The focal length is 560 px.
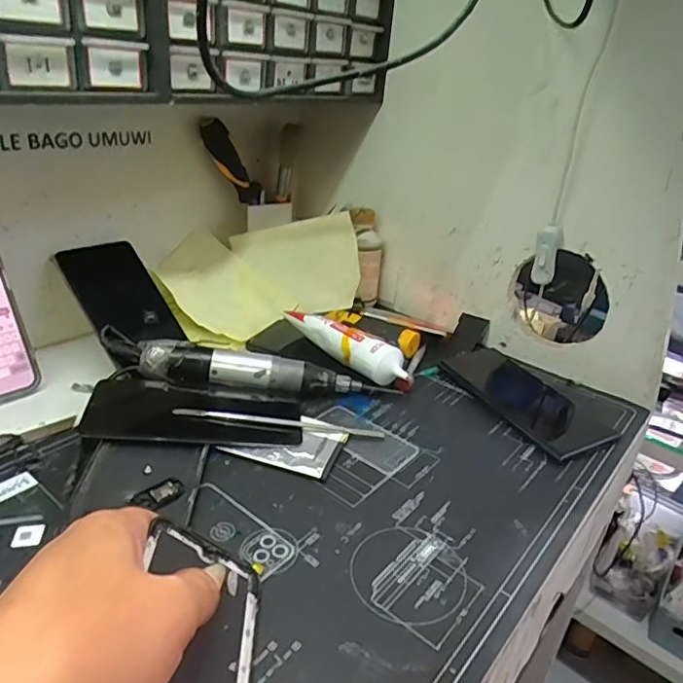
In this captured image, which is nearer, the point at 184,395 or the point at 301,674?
the point at 301,674

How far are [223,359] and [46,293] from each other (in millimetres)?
192

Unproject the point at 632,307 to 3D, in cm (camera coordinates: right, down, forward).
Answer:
(27.6, -3.2, 52.7)

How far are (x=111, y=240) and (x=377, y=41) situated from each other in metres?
0.35

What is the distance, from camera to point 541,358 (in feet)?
1.96

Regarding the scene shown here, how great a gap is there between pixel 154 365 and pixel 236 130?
30.5 cm

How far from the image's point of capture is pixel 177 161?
595mm

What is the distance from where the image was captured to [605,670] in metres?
1.09

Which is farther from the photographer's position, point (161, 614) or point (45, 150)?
point (45, 150)

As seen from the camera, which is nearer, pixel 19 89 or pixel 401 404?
pixel 19 89

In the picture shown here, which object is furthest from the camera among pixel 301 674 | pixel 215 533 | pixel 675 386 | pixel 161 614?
pixel 675 386

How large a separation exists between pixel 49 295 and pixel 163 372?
0.497 feet

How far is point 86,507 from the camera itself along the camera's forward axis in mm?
359

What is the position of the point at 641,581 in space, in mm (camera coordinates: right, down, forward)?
(497, 397, 922)

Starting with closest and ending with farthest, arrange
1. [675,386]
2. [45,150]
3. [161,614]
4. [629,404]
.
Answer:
[161,614]
[45,150]
[629,404]
[675,386]

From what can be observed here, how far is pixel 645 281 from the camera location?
1.721 feet

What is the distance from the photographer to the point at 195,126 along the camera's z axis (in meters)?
0.59

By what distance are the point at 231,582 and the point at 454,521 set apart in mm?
161

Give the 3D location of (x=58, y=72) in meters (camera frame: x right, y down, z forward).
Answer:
(-0.187, -0.178, 0.369)

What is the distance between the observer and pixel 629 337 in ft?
1.77

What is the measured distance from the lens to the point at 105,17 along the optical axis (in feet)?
1.24

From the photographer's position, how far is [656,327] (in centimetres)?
52.2

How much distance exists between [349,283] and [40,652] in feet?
1.56
